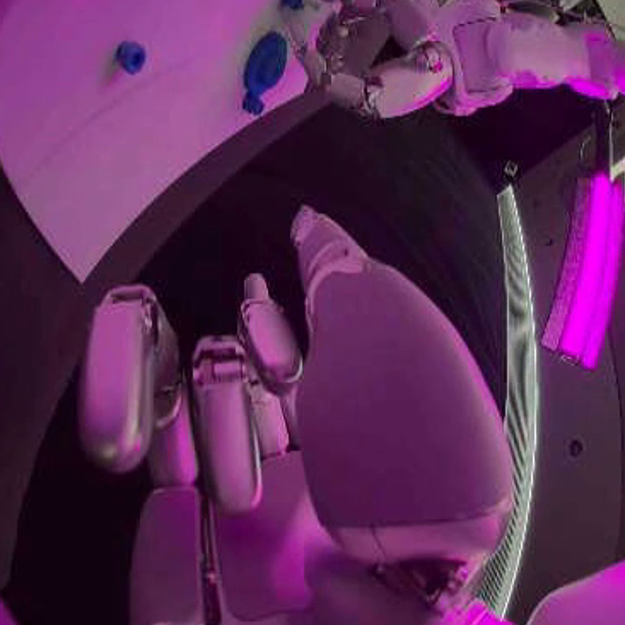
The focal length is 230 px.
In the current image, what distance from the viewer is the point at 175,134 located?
16.2cm

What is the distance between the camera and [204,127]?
193mm

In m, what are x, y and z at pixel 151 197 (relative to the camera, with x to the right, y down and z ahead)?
(-0.161, -0.090, 0.185)

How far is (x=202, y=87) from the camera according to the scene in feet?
0.497

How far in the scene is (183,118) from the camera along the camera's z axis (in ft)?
0.519

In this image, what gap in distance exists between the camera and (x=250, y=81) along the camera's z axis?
0.618 feet

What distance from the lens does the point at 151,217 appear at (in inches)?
8.20

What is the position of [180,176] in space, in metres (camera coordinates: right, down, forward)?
(-0.149, -0.121, 0.216)

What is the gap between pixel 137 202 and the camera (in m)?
0.170

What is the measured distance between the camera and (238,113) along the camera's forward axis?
0.229 metres

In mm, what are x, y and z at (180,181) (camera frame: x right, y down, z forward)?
(-153, -119, 223)

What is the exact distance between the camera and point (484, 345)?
4.296 feet
